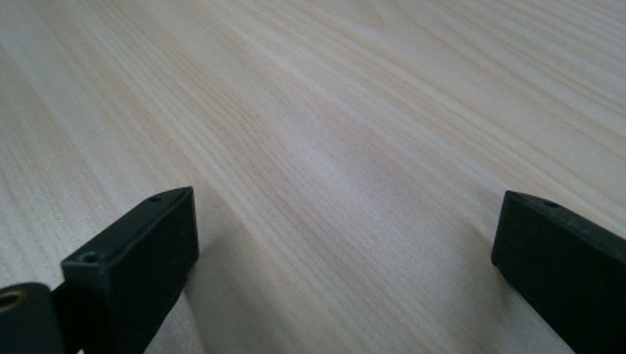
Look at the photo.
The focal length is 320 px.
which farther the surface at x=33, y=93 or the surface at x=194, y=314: the surface at x=33, y=93
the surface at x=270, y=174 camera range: 111 millimetres
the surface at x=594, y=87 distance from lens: 129 millimetres
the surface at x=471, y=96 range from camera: 127 millimetres
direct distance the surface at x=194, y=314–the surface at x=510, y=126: 126 millimetres
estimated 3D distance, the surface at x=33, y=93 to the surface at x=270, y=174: 106 millimetres
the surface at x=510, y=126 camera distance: 120 millimetres
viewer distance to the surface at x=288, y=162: 113 millimetres
